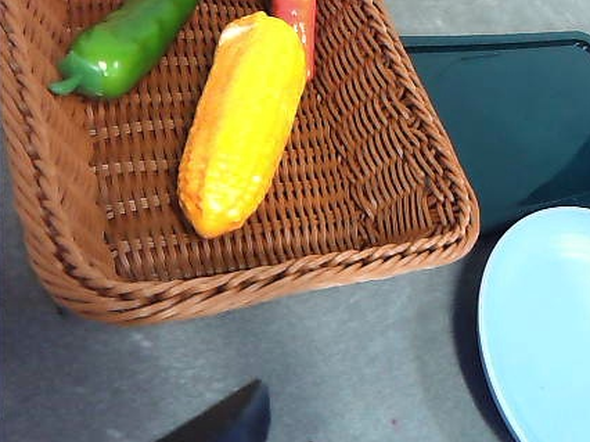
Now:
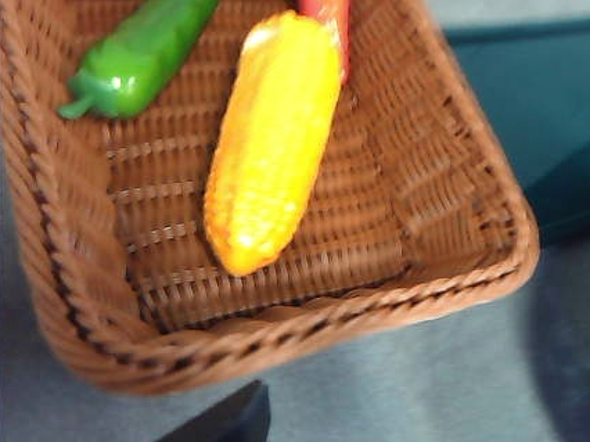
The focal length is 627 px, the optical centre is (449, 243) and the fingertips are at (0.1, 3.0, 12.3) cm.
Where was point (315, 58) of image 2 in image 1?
[283, 52]
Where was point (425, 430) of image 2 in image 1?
[375, 389]
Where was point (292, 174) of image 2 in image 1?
[259, 150]
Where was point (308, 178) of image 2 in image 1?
[273, 155]
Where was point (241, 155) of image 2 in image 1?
[214, 131]
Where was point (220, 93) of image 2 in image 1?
[196, 84]
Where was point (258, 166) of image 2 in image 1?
[228, 141]
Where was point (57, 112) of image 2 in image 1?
[48, 88]
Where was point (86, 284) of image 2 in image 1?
[71, 231]
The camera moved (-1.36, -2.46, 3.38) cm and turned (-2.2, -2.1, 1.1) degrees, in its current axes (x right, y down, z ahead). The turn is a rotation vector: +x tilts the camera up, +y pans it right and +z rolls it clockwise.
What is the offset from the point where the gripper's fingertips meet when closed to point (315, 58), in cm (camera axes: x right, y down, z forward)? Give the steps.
Same point in image 1: (283, 52)
Lens distortion: small
Without the rotation = (283, 52) rotated by (2.2, 2.1, -1.1) degrees = (302, 30)
Parallax in y = 30 - 58 = -28 px
Pixels from centre = 30 - 243 = -213 px
Depth = (focal length · move down - pixels from centre · move ahead) / parallax = (627 · (-2.46) - (-213) · 3.38) / (-28) = (-1542.42 - (-719.94)) / (-28) = -822.48 / (-28) = 29.4 cm
Right of the camera = (x - centre x) · depth / focal length = (315 - 449) · 29.4 / 627 = -6.3 cm
Down from the camera = (y - centre y) · depth / focal length = (58 - 243) · 29.4 / 627 = -8.7 cm
Offset = (right, down, depth) - fingertips = (-6.3, -8.7, 29.4) - (0.1, 3.0, 12.3) = (-6.4, -11.7, 17.1) cm
Would closing now pinch that exact spot? no
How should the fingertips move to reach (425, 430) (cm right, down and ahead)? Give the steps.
Same point in image 1: (375, 389)
Lens distortion: small
Without the rotation = (375, 389) rotated by (2.2, 2.1, -1.1) degrees = (401, 365)
Parallax in y = 365 - 430 = -65 px
Pixels from centre = 365 - 243 = 122 px
Depth = (focal length · move down - pixels from centre · move ahead) / parallax = (627 · (-2.46) - 122 · 3.38) / (-65) = (-1542.42 - 412.36) / (-65) = -1954.78 / (-65) = 30.1 cm
Right of the camera = (x - centre x) · depth / focal length = (425 - 449) · 30.1 / 627 = -1.2 cm
Down from the camera = (y - centre y) · depth / focal length = (430 - 243) · 30.1 / 627 = 9.0 cm
Offset = (right, down, depth) - fingertips = (-1.2, 9.0, 30.1) - (0.1, 3.0, 12.3) = (-1.3, 6.0, 17.8) cm
Would closing now pinch that exact spot? no
